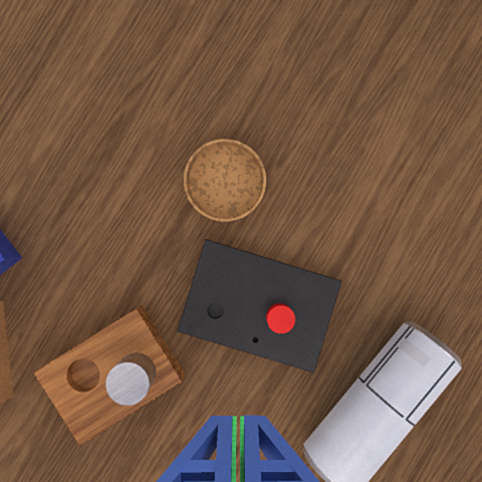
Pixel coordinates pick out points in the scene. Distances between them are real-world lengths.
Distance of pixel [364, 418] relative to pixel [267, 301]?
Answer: roughly 11.3 cm
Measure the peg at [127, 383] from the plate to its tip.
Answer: roughly 3.2 cm
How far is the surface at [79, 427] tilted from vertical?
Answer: roughly 90°
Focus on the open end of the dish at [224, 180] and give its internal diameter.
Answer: roughly 6.1 cm
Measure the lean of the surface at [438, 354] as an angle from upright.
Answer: roughly 83°
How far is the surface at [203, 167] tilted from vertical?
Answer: roughly 90°
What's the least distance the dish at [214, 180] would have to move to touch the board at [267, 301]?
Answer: roughly 1.7 cm
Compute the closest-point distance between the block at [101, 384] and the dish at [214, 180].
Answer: roughly 8.9 cm
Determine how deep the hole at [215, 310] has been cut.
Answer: roughly 0.7 cm
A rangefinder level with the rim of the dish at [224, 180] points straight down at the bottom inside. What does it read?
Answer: roughly 1.2 cm
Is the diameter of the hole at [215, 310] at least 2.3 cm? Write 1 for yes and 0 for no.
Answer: 0
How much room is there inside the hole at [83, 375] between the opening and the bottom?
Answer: roughly 1.1 cm
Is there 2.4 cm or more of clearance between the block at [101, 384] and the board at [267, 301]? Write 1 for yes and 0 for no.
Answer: 0
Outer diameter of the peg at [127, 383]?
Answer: roughly 3.1 cm
